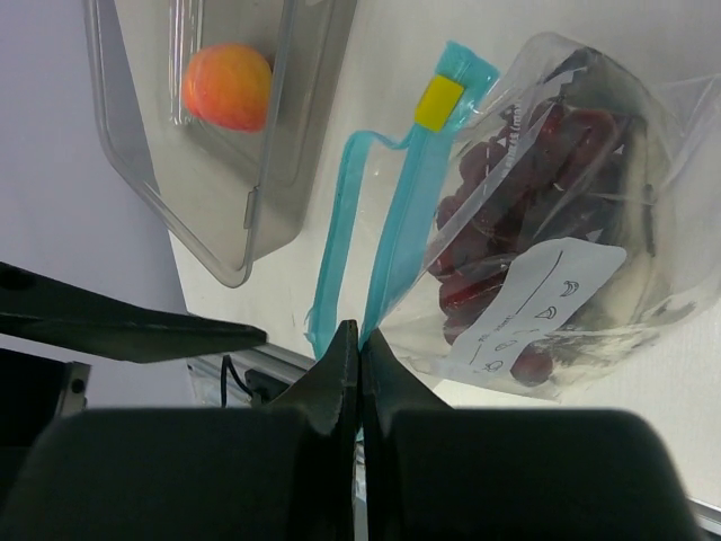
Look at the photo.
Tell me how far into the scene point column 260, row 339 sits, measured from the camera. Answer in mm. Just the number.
165
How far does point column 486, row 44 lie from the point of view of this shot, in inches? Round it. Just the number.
11
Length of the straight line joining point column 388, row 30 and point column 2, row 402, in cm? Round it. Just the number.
31
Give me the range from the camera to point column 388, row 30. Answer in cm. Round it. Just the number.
32
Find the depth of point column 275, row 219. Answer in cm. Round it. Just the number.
45
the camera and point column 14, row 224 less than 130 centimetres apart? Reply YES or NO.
YES
